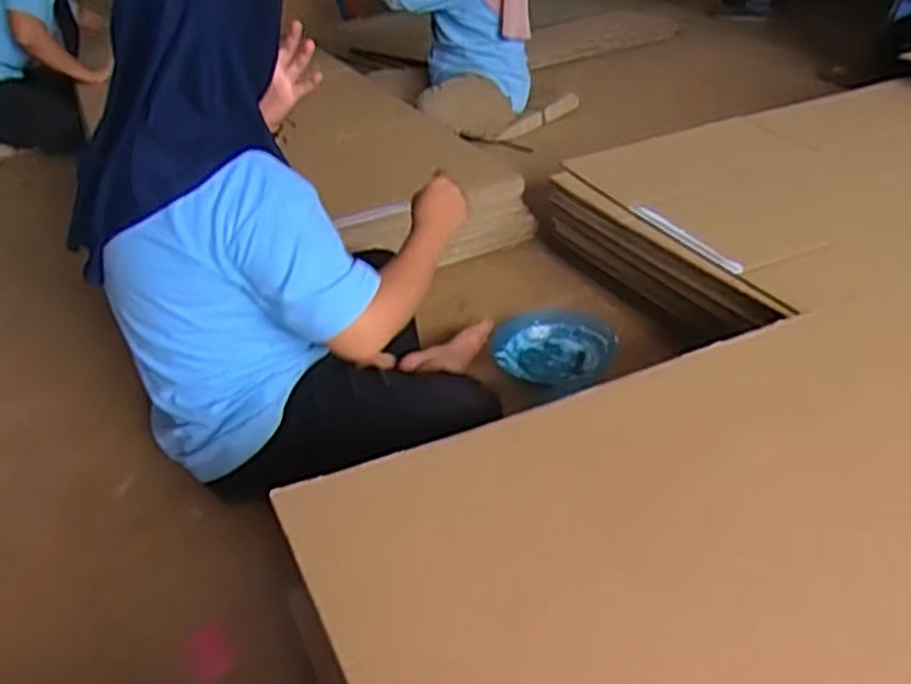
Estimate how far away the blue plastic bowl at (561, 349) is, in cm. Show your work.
Edges: (490, 340), (614, 356)
Actual span ≈ 22.7 cm
Span in pixels = √((614 − 490)² + (356 − 340)²) = 125 px
Focal length ≈ 790 px
Depth = focal length × actual span ÷ span in pixels = 790 × 22.7 ÷ 125 = 143.5 cm
